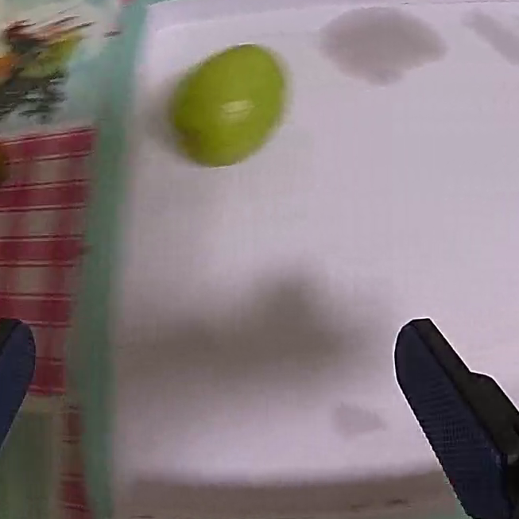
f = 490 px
Query: Given a 100 millimetres finger opening, is the green apple narrow enough? Return a boolean.
Result: True
Query: Reply with right or left: which side of the white tray located at (x=452, y=321) is the green apple on in the image?
Result: Left.
Query: On the screen, to get to the green apple, which vertical direction does the white tray located at (x=452, y=321) need to take?
Result: Up.
